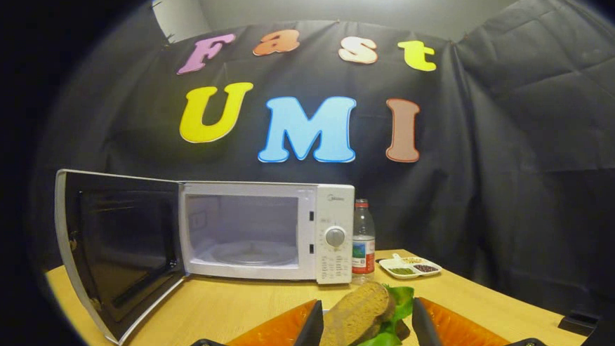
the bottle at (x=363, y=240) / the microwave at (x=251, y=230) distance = 0.277 metres
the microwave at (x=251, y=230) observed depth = 0.553 metres
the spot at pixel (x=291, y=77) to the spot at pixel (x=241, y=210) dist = 0.662 metres
